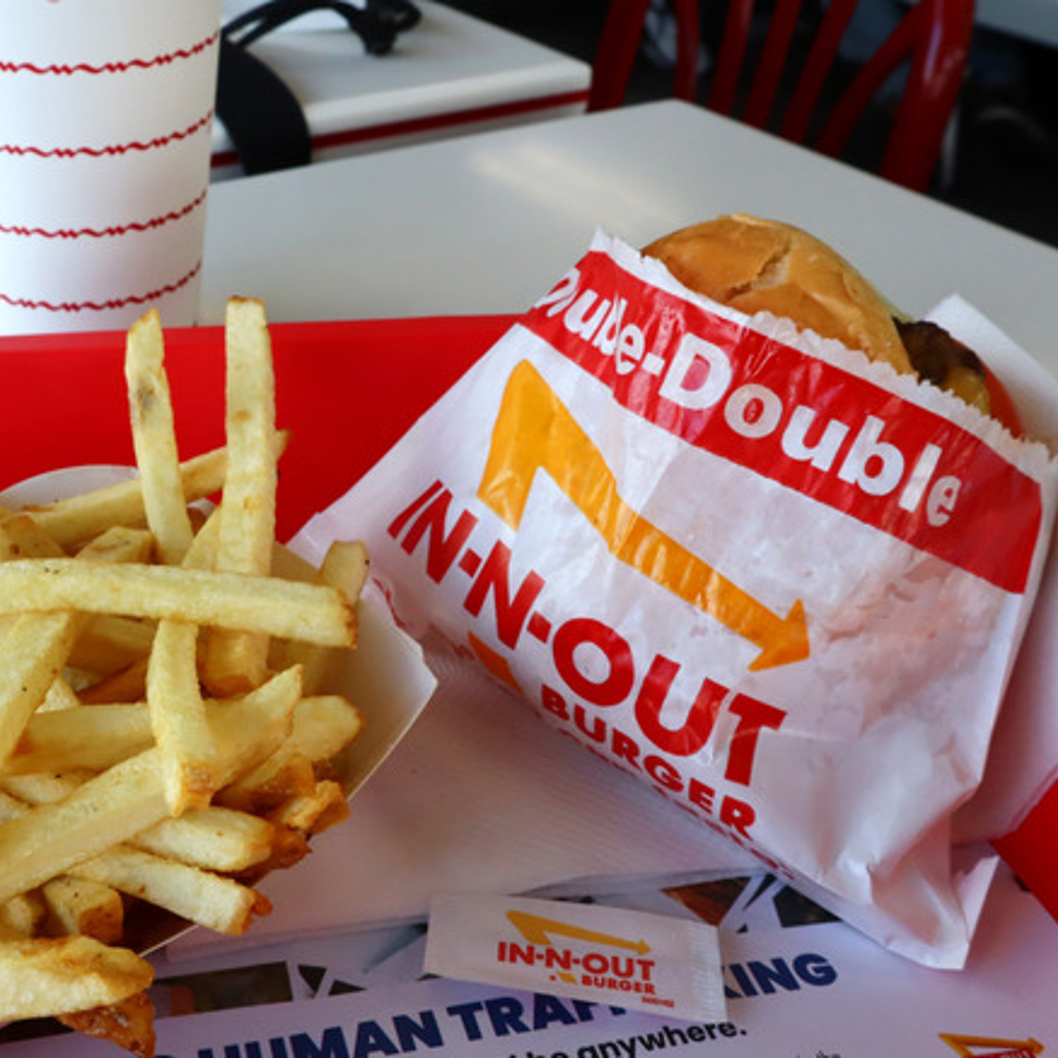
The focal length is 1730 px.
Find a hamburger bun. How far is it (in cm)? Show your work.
Position in the image: (820, 300)
Endpoints: (675, 233), (1008, 397)
Size in pixels = sqrt((1008 - 675)^2 + (397 - 233)^2) = 371 px
Physical size ≈ 8.2 cm
Depth = focal length * physical size / size in pixels = 1730 * 8.2 / 371 = 38.2 cm
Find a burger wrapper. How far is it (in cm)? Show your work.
Position in the image: (733, 576)
Endpoints: (464, 380), (993, 858)
Size in pixels = sqrt((993 - 464)^2 + (858 - 380)^2) = 713 px
Physical size ≈ 15.2 cm
Depth = focal length * physical size / size in pixels = 1730 * 15.2 / 713 = 36.9 cm
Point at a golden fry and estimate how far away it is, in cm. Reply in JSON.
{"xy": [51, 597], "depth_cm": 32.6}
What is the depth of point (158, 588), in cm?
33.0
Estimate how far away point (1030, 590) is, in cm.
36.7
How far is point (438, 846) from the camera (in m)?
0.383
